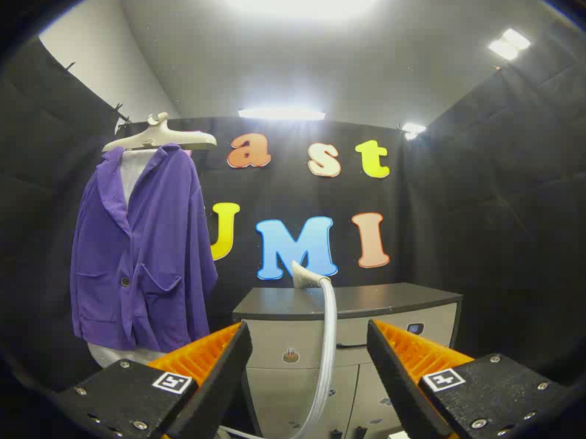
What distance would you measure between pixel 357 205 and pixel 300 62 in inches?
79.79

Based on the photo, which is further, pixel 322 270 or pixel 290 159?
pixel 290 159

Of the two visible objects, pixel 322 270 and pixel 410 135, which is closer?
pixel 322 270

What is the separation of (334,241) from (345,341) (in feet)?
2.29

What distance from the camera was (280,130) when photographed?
1288 mm

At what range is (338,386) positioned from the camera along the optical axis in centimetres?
40.4

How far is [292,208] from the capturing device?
113.4 centimetres

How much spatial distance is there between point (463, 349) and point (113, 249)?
1.18 metres

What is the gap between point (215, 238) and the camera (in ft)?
3.46

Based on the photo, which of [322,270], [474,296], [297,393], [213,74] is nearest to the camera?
[297,393]

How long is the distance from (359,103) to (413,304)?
9.907 feet

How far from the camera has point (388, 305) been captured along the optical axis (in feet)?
1.47

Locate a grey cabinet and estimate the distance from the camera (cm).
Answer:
(411,300), 47.2 cm

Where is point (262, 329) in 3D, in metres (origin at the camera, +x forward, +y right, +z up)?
(0.427, -0.063, -0.246)

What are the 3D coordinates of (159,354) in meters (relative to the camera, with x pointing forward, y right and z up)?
(0.394, -0.301, -0.338)

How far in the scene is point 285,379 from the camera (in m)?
0.41

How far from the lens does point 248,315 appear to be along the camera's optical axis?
43.3 centimetres

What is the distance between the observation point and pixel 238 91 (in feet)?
8.39
